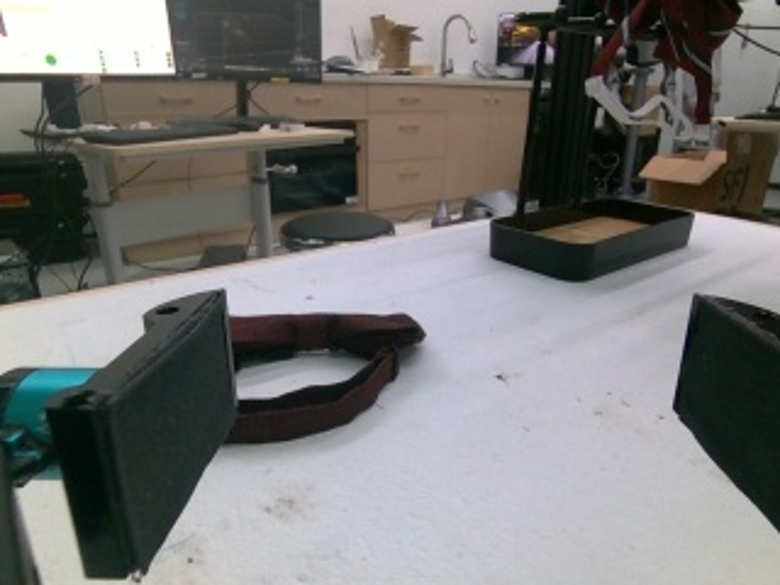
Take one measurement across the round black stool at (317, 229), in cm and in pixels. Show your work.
Actual size ≈ 30.1 cm
Edge pixels: (280, 236), (384, 219)
Size in pixels = √((384 - 280)² + (236 - 219)²) = 105 px
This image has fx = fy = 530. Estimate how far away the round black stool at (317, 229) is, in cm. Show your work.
Depth = focal length · actual size / size in pixels = 530 · 30.1 / 105 = 151.9 cm
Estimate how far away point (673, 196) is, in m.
2.131
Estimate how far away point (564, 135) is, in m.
1.931
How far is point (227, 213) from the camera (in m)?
1.982
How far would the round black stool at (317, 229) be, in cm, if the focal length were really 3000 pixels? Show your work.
Depth = focal length · actual size / size in pixels = 3000 · 30.1 / 105 = 860.0 cm
